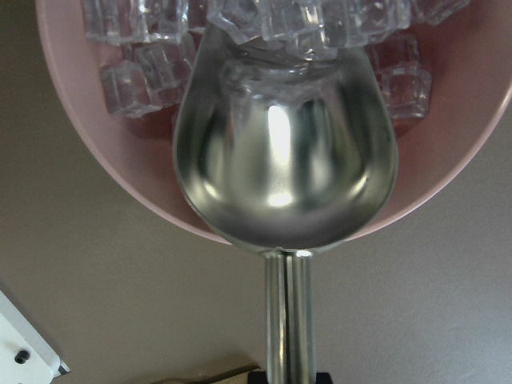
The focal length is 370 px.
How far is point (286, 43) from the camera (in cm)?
16.5
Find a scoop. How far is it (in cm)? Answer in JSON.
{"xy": [286, 158], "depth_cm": 15.2}
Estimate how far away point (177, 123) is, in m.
0.153
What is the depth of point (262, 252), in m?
0.142
